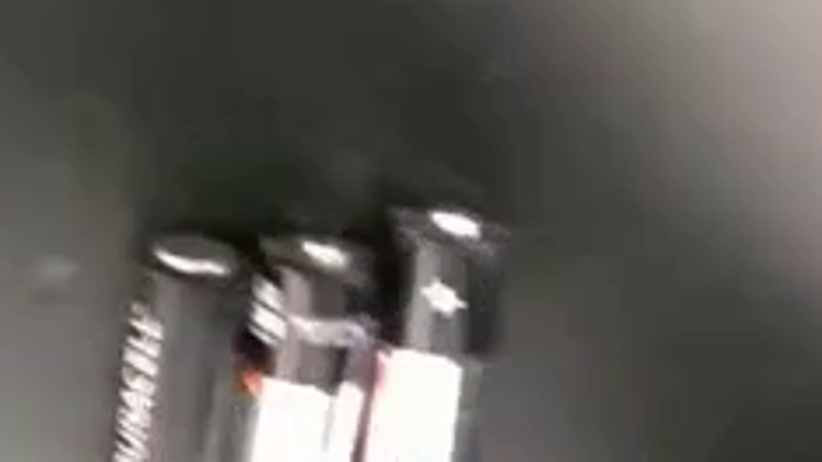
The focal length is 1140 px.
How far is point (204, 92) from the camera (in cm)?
12.5
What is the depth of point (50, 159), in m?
0.126
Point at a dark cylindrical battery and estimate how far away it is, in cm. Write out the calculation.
Location: (316, 278)
Edge pixels: (246, 415), (357, 429)
Size in pixels = sqrt((357 - 246)^2 + (429 - 415)^2) = 112 px
True size ≈ 1.3 cm
Distance from the camera = focal length * true size / size in pixels = 1140 * 1.3 / 112 = 13.2 cm
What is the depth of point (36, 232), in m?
0.129
